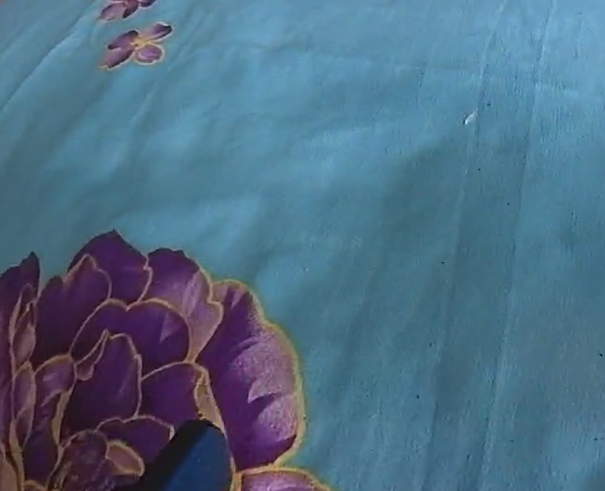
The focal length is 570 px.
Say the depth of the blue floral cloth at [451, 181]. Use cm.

19.3

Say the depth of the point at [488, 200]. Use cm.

18.5

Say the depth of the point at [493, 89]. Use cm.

21.8

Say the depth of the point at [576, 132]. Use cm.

19.7

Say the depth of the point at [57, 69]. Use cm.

29.0

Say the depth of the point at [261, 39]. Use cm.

26.7

